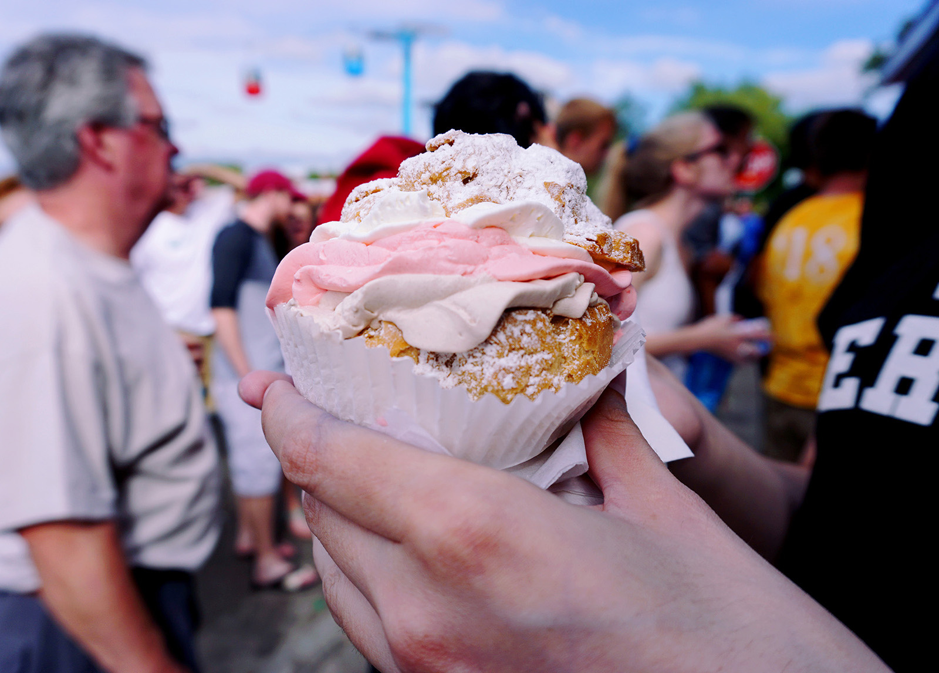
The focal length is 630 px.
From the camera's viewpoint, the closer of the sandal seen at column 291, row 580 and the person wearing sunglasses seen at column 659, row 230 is the person wearing sunglasses.
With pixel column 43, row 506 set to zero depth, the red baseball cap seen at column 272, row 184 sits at 147cm.
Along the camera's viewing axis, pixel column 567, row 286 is 68cm out.
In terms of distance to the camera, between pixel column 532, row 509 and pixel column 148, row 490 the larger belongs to pixel column 148, row 490.
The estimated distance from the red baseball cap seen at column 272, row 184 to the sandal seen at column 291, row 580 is 143cm.
